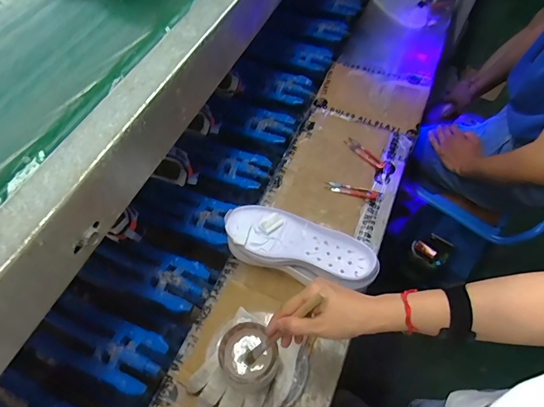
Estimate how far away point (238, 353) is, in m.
0.52
